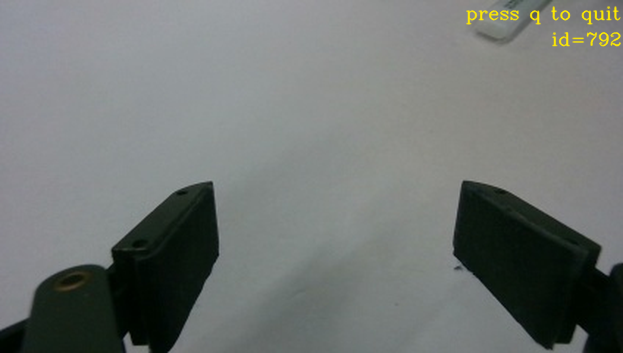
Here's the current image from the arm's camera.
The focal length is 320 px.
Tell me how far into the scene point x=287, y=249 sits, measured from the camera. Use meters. Approximately 0.146 meters.
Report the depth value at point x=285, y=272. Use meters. Approximately 0.140 meters.
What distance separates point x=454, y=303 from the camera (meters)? Approximately 0.133 meters.
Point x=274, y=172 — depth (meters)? Approximately 0.170 meters.
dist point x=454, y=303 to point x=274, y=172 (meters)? Approximately 0.104 meters.
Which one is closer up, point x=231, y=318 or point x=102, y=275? Point x=102, y=275.
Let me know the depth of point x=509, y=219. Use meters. Approximately 0.075 meters.
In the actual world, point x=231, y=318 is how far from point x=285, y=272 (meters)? Approximately 0.028 meters.
